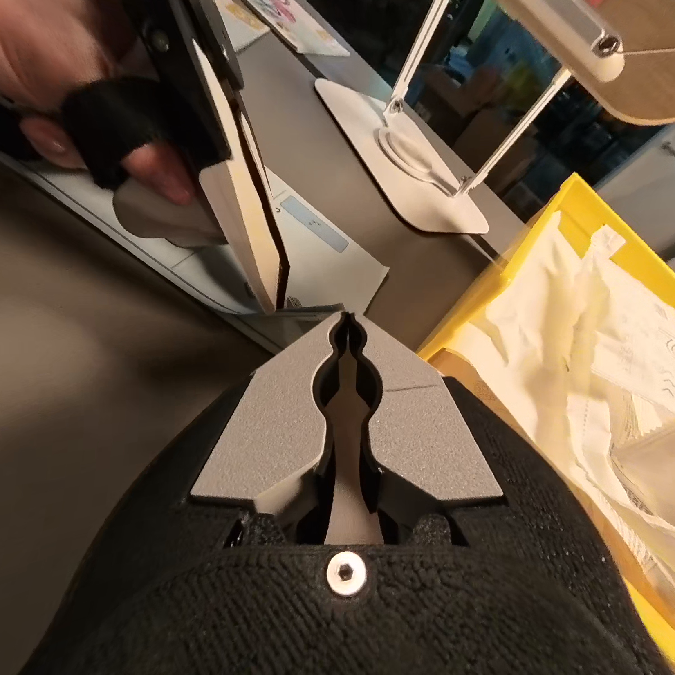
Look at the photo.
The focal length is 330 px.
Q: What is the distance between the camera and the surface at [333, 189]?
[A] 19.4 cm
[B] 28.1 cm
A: B
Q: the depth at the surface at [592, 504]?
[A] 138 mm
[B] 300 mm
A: A
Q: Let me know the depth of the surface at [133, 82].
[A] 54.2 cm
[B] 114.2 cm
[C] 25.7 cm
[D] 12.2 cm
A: D
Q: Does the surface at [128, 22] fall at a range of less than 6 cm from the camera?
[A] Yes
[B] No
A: B
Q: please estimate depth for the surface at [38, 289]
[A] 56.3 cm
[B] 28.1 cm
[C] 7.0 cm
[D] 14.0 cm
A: D
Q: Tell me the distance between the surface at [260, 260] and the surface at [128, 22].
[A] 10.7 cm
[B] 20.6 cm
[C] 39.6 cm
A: A
